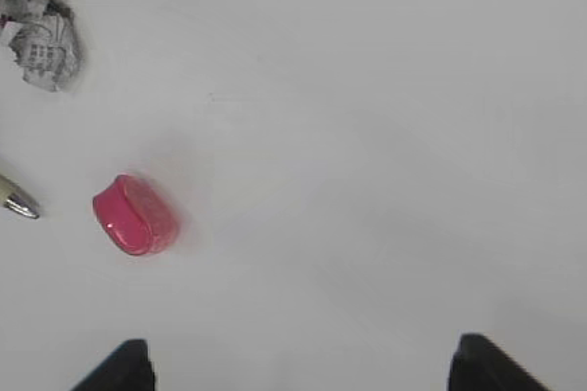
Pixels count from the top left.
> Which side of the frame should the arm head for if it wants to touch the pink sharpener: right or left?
Left
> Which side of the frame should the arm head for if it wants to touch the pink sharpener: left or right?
Left
